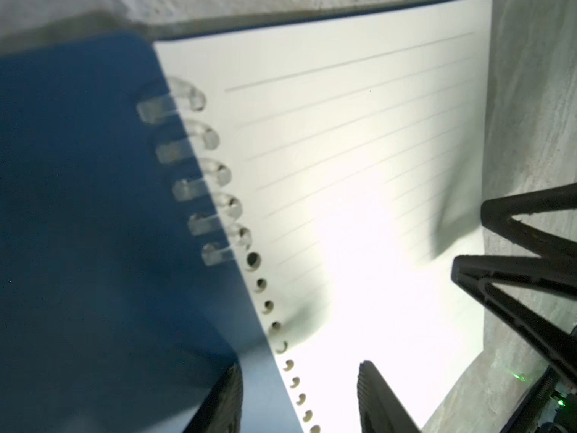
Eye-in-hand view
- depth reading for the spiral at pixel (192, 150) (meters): 0.076
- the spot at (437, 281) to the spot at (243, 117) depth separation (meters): 0.068
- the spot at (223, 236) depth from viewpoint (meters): 0.086
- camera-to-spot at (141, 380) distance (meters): 0.083
